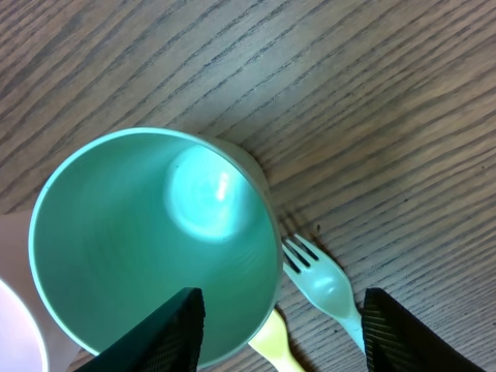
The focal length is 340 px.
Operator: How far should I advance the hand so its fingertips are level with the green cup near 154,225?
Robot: 65 mm in the pointing direction.
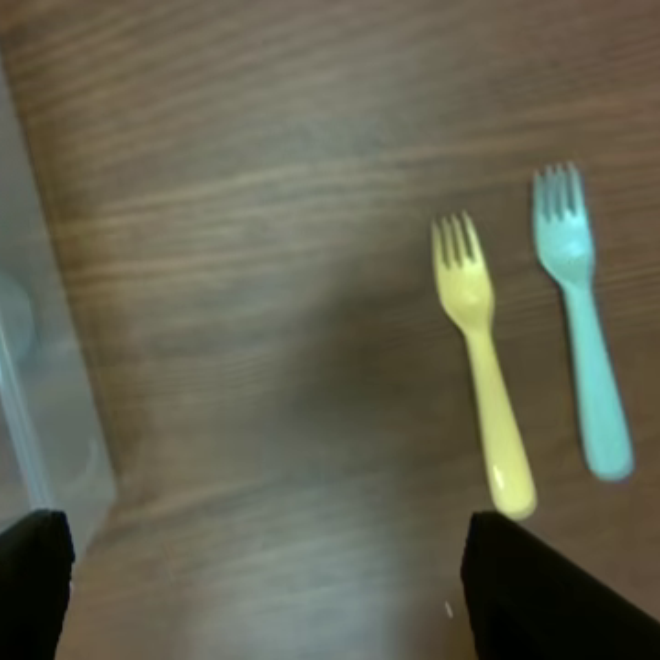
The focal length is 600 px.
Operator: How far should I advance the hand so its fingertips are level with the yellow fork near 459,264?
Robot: 216 mm in the pointing direction.
